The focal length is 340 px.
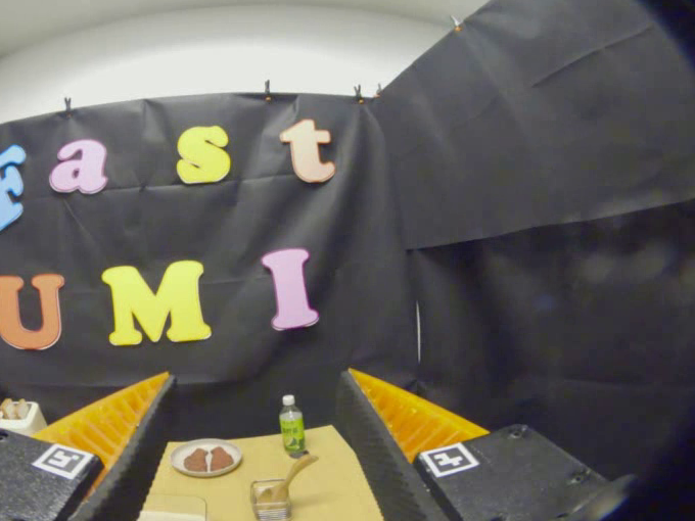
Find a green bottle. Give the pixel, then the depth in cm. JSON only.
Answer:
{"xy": [292, 424], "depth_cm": 75.5}

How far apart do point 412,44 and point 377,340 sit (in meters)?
2.321

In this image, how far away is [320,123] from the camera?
130.9 cm

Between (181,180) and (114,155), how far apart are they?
0.961 ft

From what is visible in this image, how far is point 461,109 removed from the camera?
3.183ft

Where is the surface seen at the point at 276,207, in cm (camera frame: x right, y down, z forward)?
(-25.3, -21.7, 115.8)

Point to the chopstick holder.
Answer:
[271,509]

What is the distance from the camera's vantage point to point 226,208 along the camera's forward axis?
3.591ft

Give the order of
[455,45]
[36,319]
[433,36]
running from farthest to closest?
[433,36] → [455,45] → [36,319]

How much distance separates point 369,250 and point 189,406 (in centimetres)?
90.5

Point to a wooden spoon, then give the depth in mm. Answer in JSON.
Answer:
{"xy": [295, 470], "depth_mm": 501}

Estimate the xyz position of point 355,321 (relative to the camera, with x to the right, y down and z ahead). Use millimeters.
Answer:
(35, 248, 1179)

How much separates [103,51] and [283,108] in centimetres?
125.8

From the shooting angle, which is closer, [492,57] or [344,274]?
[492,57]

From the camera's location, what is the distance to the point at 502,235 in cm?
92.1

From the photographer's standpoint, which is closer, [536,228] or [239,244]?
[536,228]

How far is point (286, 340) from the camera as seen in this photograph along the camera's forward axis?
1087 millimetres

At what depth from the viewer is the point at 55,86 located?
0.997 meters

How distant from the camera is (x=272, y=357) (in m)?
1.059

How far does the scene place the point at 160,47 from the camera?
1269 millimetres
